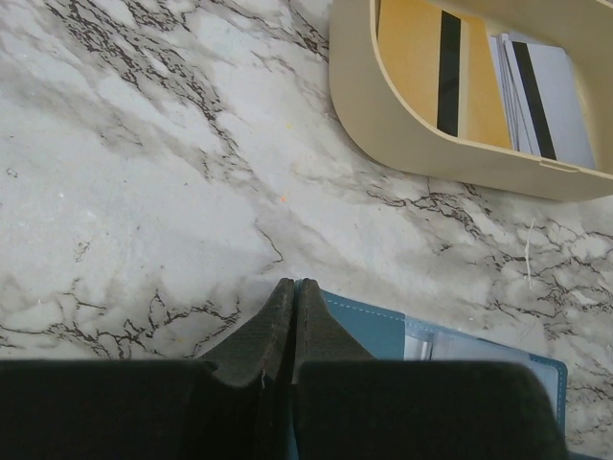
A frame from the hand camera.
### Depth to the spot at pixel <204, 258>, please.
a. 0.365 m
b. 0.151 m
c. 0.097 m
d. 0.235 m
b

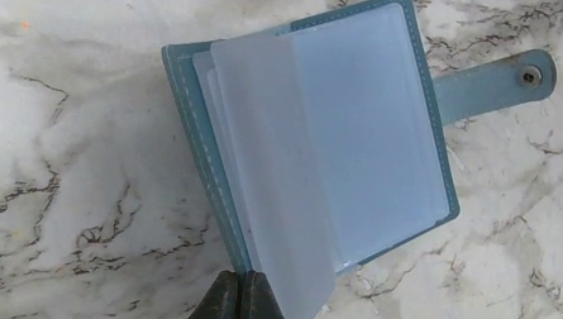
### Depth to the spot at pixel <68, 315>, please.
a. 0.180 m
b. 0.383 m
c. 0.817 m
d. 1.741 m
a

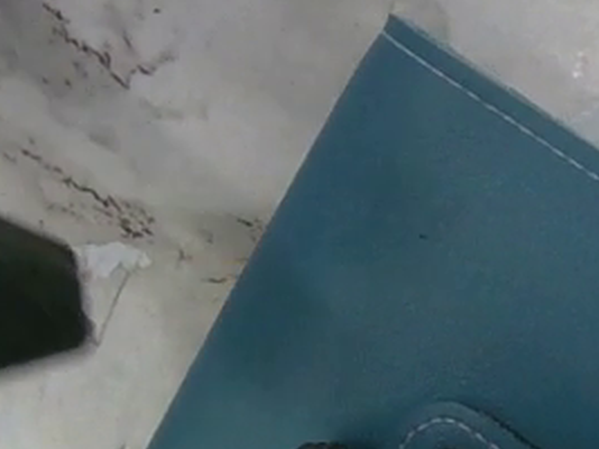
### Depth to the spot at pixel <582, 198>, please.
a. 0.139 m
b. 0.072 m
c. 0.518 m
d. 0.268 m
a

